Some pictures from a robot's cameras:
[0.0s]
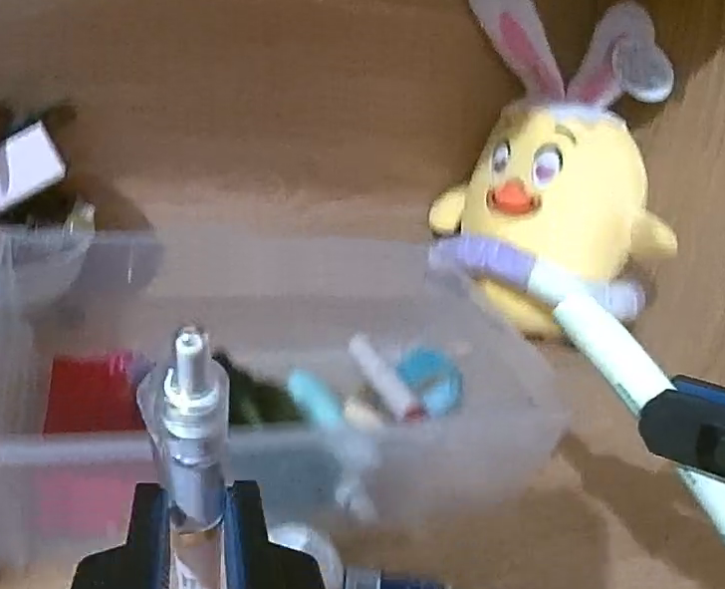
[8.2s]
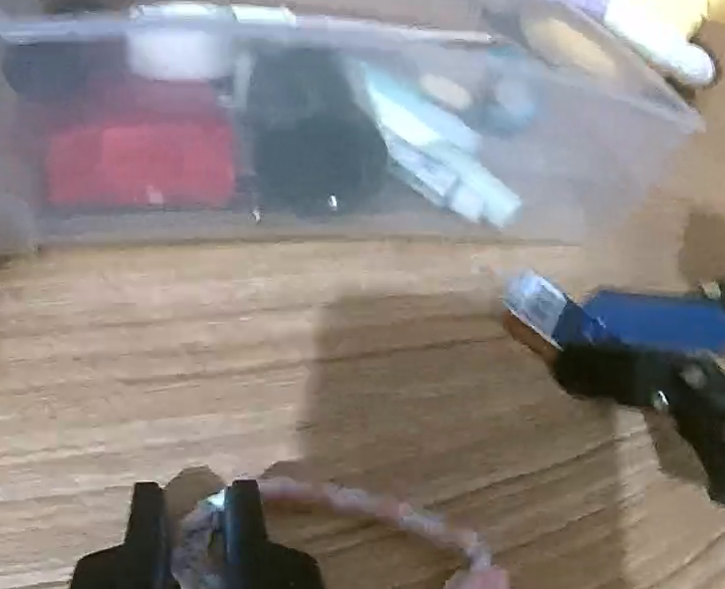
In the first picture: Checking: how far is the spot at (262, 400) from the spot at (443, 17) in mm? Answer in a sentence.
The spot at (262, 400) and the spot at (443, 17) are 330 mm apart.

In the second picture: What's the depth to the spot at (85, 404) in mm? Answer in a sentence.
The depth of the spot at (85, 404) is 135 mm.

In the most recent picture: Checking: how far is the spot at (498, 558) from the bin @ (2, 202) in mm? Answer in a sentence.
Between the spot at (498, 558) and the bin @ (2, 202), the distance is 159 mm.

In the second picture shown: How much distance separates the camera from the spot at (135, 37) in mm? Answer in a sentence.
The depth of the spot at (135, 37) is 119 mm.

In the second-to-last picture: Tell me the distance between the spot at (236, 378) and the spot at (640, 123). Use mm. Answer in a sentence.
The estimated distance from the spot at (640, 123) to the spot at (236, 378) is 389 mm.

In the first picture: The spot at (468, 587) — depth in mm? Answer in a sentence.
From the look of it, the spot at (468, 587) is 253 mm from the camera.

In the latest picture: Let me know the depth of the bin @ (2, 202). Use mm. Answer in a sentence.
The camera is separated from the bin @ (2, 202) by 139 mm.

